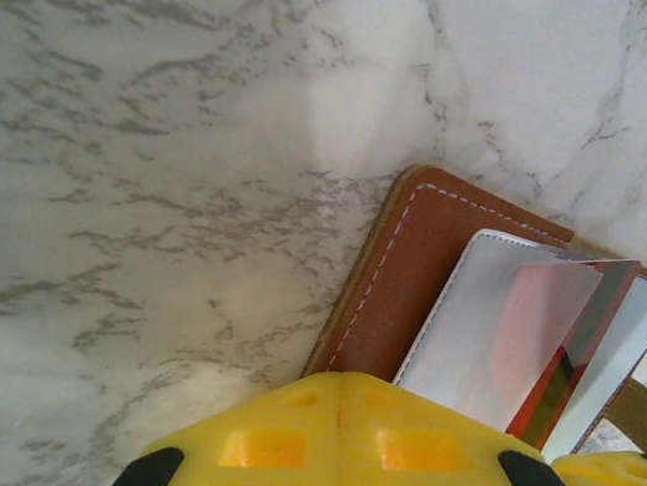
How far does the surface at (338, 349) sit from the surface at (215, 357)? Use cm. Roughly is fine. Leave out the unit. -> 2
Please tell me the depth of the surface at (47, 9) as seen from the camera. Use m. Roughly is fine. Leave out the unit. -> 0.05
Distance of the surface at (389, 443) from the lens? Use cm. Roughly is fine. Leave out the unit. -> 7
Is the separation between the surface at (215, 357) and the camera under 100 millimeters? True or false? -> true
